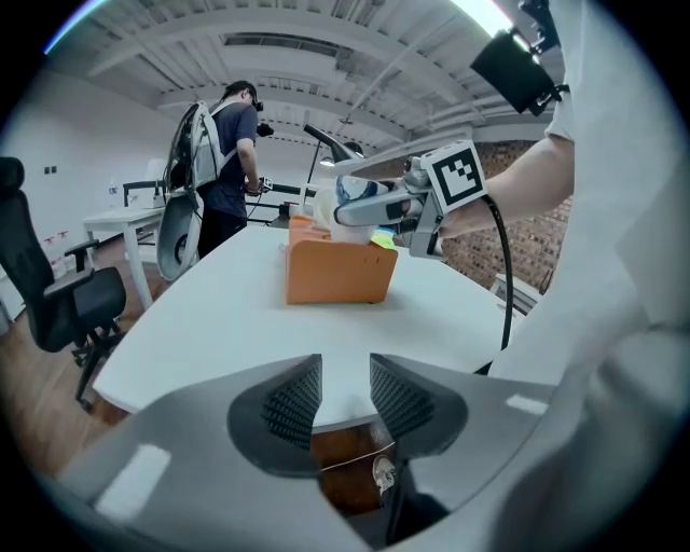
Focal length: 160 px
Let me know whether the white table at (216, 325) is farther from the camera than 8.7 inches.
no

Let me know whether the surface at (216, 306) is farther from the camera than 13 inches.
no

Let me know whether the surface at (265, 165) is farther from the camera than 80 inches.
yes

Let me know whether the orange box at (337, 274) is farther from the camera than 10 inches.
no

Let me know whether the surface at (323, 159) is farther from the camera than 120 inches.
yes

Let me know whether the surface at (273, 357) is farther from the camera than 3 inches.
yes

